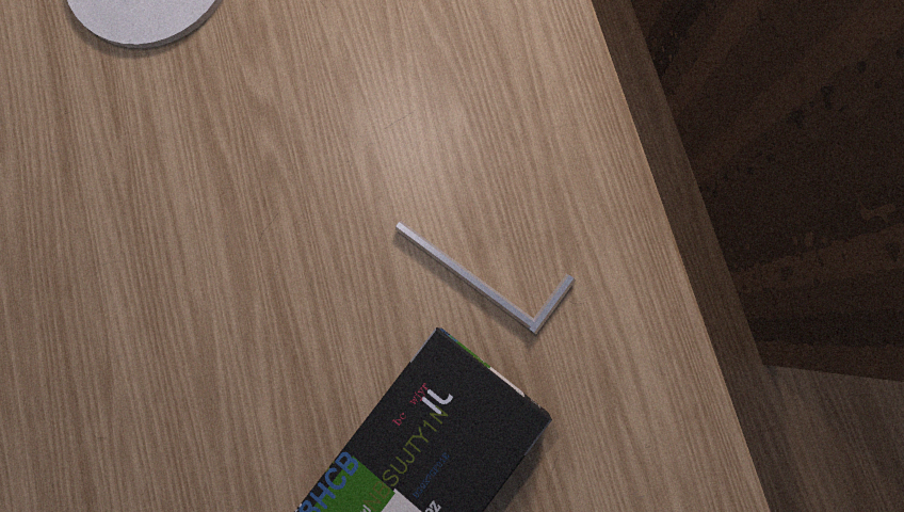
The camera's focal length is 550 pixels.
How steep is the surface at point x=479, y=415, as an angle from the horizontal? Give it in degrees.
0
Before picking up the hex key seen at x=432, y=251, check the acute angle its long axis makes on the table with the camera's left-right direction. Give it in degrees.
37
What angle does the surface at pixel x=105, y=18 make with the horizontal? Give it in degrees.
0
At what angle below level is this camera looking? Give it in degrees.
80
